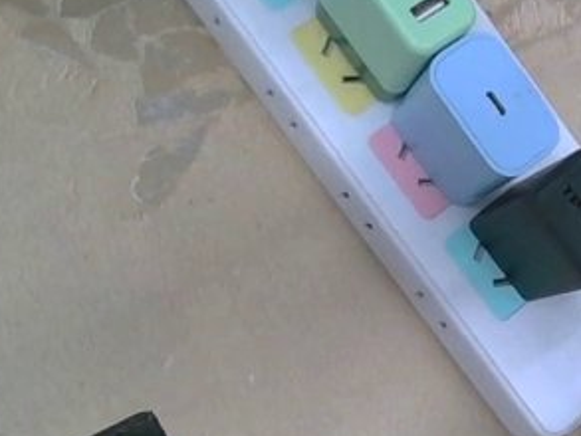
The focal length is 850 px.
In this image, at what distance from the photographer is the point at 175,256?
0.30 metres

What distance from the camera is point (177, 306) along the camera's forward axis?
29.3cm

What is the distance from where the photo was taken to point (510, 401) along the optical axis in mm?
274

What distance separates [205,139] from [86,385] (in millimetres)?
90

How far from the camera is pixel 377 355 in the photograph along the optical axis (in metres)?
0.30

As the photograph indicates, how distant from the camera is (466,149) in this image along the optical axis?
0.25 meters

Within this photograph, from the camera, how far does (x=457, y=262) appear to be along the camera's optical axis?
277 mm

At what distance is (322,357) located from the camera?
0.972 feet

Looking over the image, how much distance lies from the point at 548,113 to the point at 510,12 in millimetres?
101

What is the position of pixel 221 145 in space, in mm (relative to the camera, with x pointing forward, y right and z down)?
(306, -22, -24)

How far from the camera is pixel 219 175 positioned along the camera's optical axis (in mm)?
304

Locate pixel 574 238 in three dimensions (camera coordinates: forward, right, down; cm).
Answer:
(23.4, 8.1, 0.6)

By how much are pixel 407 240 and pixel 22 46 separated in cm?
13.9

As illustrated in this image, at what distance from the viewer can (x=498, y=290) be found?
0.28 metres

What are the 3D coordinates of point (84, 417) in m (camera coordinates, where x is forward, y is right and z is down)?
(0.282, -0.063, 0.063)

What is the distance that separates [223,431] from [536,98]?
0.15m

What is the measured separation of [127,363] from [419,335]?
0.321ft
